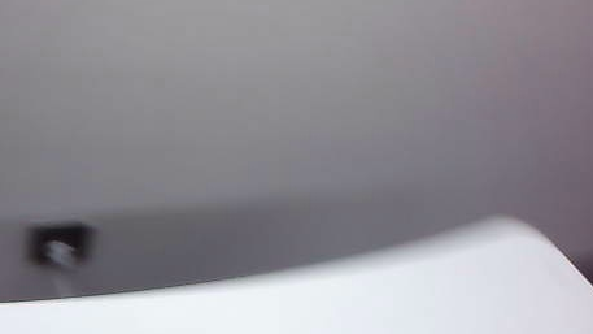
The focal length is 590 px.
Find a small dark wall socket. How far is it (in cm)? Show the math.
Location: (72, 238)
Opposite edges: (28, 247), (91, 241)
Size in pixels = √((91 - 28)² + (247 - 241)²) = 63 px
Physical size ≈ 9.6 cm
Distance = focal length · physical size / size in pixels = 590 · 9.6 / 63 = 89.9 cm
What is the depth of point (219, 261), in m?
1.08
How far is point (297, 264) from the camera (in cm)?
116.5
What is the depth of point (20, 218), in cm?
88.1
